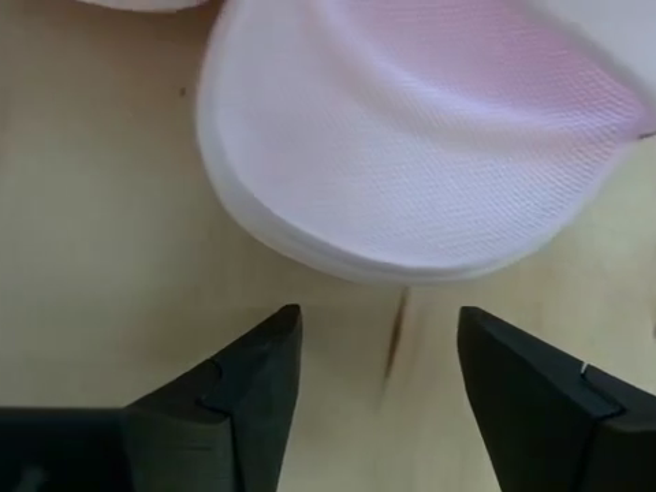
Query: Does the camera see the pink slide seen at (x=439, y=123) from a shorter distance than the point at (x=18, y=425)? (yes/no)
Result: No
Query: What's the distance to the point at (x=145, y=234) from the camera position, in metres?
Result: 0.102 metres
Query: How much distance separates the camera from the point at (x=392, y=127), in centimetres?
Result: 8.4 centimetres
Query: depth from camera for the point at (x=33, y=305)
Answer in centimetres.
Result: 9.6 centimetres
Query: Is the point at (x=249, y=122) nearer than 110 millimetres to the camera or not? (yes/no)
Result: Yes
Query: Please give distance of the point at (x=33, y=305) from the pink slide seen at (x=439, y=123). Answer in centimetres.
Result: 9.4 centimetres
